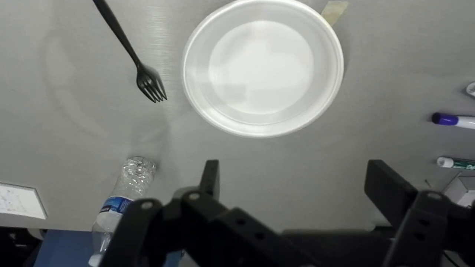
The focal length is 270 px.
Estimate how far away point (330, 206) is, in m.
0.620
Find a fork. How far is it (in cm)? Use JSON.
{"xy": [149, 81], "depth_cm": 41.3}
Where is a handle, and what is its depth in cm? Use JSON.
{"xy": [121, 35], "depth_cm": 37.6}
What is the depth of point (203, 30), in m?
0.340
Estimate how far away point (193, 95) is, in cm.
41.0
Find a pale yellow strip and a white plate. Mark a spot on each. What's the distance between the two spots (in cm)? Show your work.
Pale yellow strip: at (332, 16), depth: about 34.5 cm
White plate: at (262, 62), depth: about 38.7 cm
Gap across the image: about 9.7 cm
Depth gap = 38.7 - 34.5 = 4.2 cm
Distance = sqrt(gap across the image^2 + depth gap^2) = sqrt(9.7^2 + 4.2^2) = 10.6 cm
